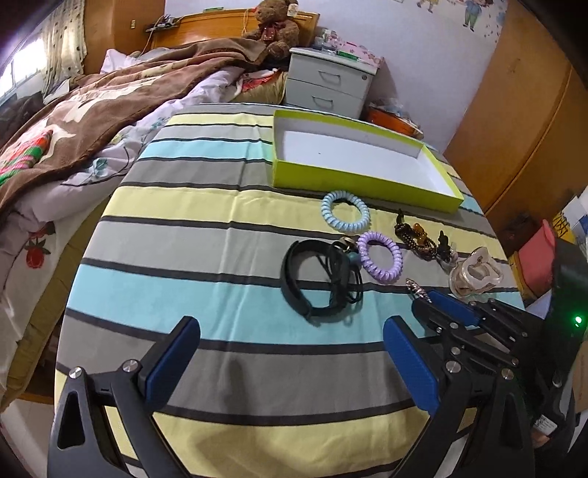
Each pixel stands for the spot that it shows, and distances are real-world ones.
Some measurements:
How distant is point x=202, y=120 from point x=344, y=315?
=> 0.356 m
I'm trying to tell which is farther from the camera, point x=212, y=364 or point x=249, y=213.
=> point x=249, y=213
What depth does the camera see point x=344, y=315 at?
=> 0.167 m
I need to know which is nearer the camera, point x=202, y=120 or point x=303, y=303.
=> point x=303, y=303
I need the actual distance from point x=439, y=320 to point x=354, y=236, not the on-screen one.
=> 0.111 m
